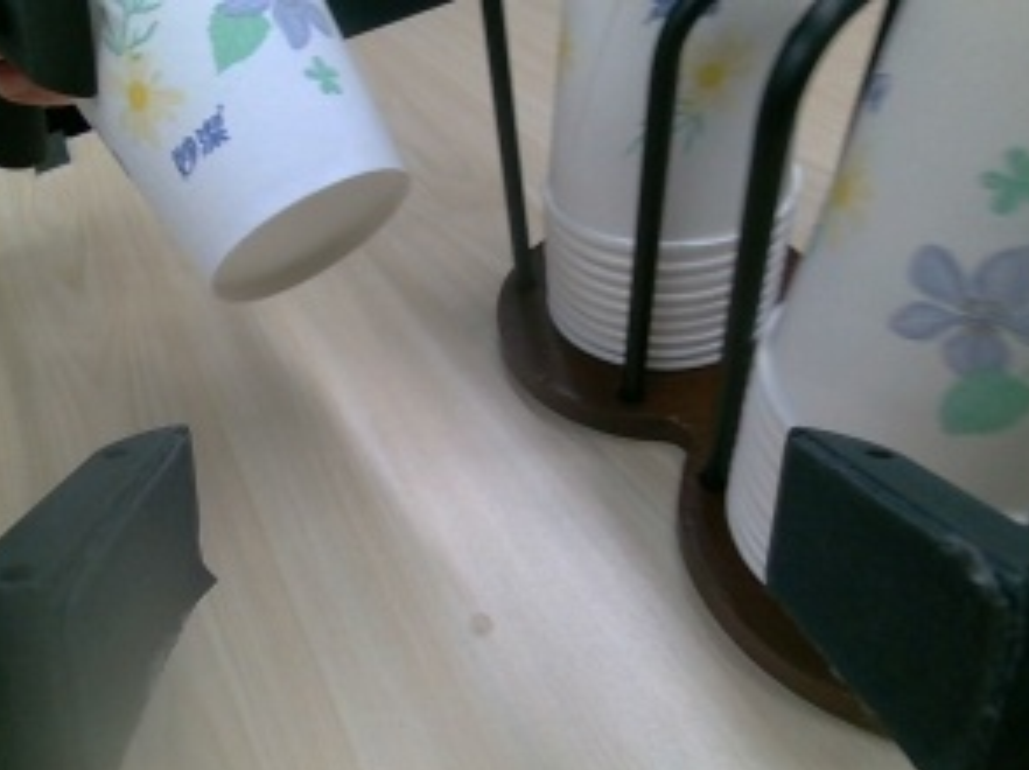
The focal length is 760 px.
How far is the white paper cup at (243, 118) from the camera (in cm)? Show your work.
Real span ≈ 5.4 cm
Edge pixels: (130, 175), (352, 64)
Span in the image = √((352 − 130)² + (175 − 64)²) = 248 px
Depth = focal length × real span / span in the image = 760 × 5.4 / 248 = 16.5 cm
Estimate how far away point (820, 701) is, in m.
0.168
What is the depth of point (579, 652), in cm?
19.0
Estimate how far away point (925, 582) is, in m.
0.071
